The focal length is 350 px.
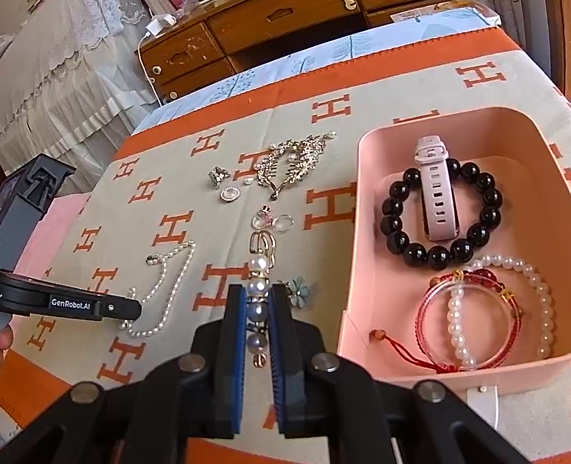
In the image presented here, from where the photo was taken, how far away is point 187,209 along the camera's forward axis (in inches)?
14.23

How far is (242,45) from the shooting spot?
1.032m

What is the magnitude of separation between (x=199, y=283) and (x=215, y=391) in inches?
8.54

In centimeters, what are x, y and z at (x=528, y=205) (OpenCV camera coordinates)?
(16.4, -1.4, 19.1)

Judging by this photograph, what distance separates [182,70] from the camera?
1.140m

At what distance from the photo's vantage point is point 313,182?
303 mm

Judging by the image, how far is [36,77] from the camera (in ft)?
4.252

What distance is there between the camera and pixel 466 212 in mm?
213

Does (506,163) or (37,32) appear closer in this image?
(506,163)

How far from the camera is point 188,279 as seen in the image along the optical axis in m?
0.292

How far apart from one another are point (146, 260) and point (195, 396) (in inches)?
11.39

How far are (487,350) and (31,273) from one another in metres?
0.981

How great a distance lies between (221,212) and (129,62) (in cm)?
124.0

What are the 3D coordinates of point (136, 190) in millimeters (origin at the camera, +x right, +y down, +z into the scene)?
(-207, -56, 450)

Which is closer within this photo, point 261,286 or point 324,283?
point 261,286

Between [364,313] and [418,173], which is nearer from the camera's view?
[364,313]

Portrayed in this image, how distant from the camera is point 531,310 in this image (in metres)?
0.154
